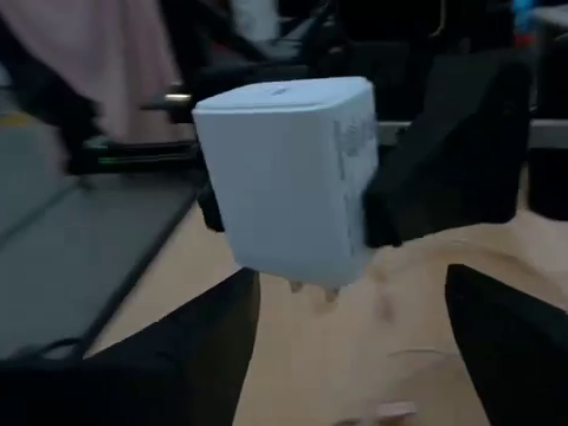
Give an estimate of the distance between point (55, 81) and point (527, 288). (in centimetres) Roughly 67.0 centimeters.
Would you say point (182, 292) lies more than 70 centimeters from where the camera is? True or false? False.
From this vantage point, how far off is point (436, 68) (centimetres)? Roughly 11.2 centimeters.
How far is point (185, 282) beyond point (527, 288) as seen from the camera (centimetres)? Roughly 8.1 centimeters.
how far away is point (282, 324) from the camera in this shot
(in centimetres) Roughly 32.1 centimeters.
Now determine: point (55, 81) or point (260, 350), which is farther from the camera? Point (55, 81).
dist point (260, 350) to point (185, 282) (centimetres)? Roughly 12.3 centimeters.
